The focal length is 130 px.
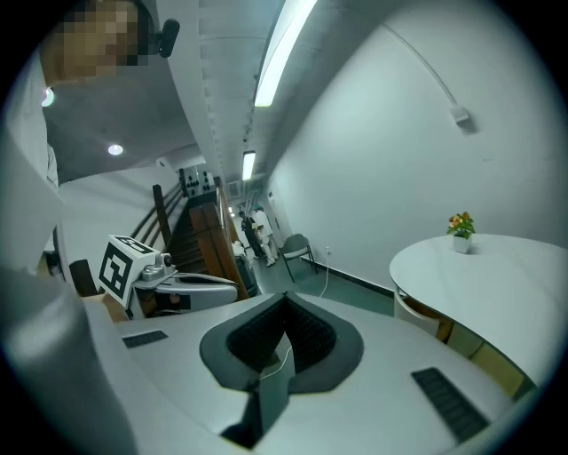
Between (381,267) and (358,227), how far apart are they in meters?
0.484

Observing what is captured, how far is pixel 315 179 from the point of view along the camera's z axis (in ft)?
5.701

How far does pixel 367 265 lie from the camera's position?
1300 mm

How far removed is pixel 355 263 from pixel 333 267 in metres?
0.465

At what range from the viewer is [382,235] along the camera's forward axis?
107.5 cm

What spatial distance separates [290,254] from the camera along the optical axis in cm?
205.2

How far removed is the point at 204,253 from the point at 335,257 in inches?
63.86

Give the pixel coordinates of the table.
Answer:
(489, 275)

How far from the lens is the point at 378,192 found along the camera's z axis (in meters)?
1.007

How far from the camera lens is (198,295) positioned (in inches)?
5.27

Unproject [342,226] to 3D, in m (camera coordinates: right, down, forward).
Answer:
(0.682, -0.002, 1.532)

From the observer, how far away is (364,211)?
1.200 metres

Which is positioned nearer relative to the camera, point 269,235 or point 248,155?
point 248,155

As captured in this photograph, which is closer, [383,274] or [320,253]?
[383,274]

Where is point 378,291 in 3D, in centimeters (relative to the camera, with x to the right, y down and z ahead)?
(100.9, 70.9, 119.3)

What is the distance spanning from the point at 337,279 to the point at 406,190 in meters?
1.398

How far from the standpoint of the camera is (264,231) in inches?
130.26

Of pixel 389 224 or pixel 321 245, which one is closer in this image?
pixel 389 224
